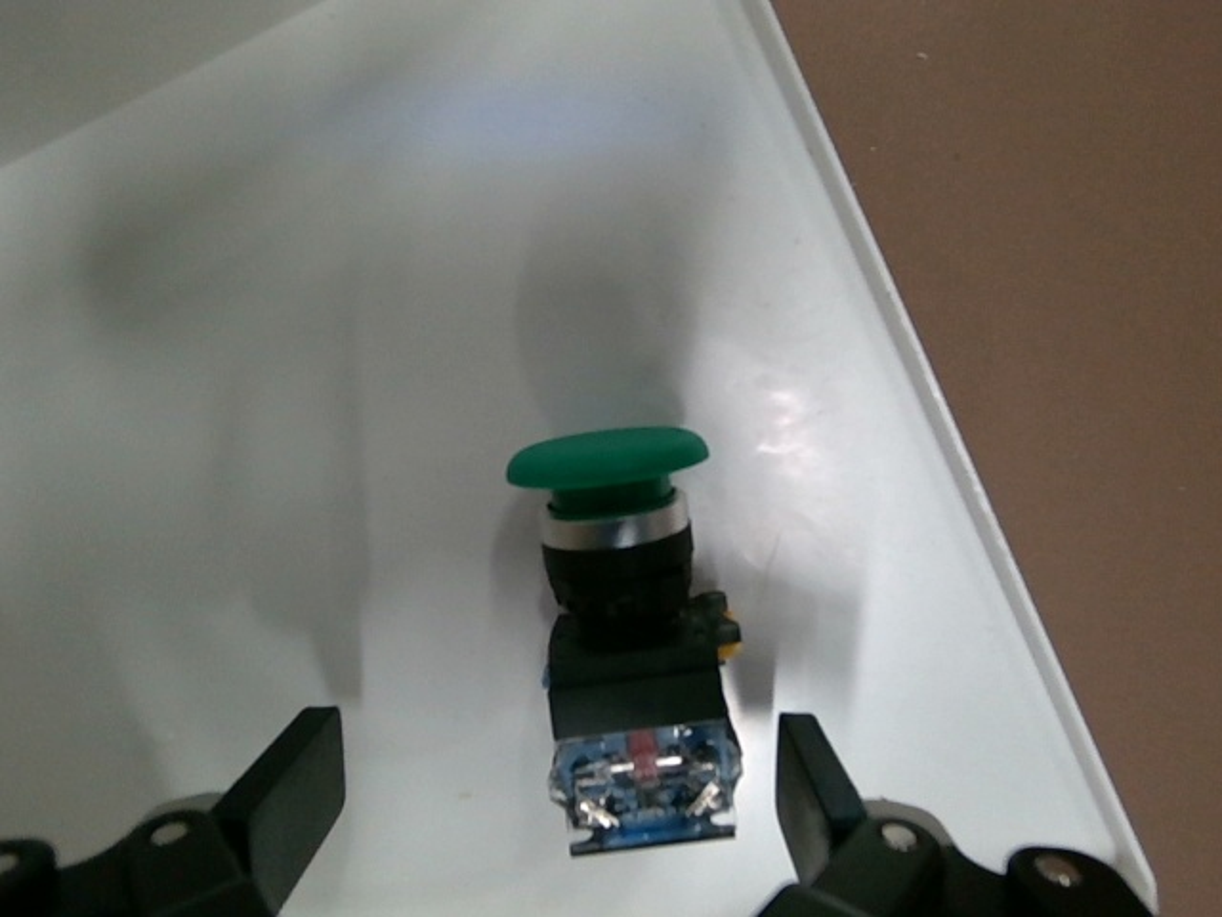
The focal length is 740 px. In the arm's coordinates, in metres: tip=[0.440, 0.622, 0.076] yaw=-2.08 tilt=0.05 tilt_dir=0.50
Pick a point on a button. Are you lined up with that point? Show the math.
Button: pixel (611, 575)
Spot straight below the gripper: (567, 730)
Offset right in the picture ≈ 0.012 m
Offset up in the picture ≈ 0.041 m
Picture right, in the arm's axes = (cos(yaw), sin(yaw)) = (cos(-2.08), sin(-2.08)) = (-0.487, -0.873)
Picture up, in the arm's axes = (-sin(yaw), cos(yaw)) = (0.873, -0.487)
Move = offset right · picture right + offset up · picture up = 0.012 · (-0.487, -0.873) + 0.041 · (0.873, -0.487) = (0.030, -0.030) m
Target = tip + move = (0.440, 0.622) + (0.030, -0.030) = (0.470, 0.592) m
Distance to move = √(0.030² + (-0.030)²) = 0.042 m
Lined up (within 0.02 m)? 0.042 ≥ 0.02, so no
